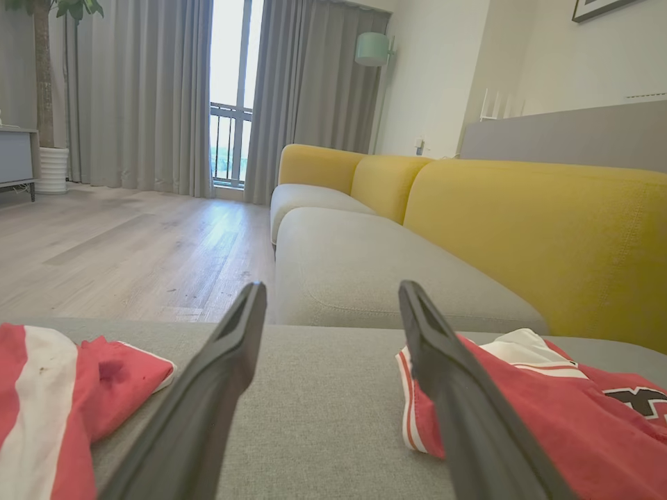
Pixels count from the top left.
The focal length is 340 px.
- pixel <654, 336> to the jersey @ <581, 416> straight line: 0.66m
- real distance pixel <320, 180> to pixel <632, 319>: 2.36m
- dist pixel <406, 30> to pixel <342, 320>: 3.05m
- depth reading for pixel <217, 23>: 3.31m
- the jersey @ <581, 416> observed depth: 0.27m
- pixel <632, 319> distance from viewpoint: 0.69m
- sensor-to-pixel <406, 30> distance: 2.89m
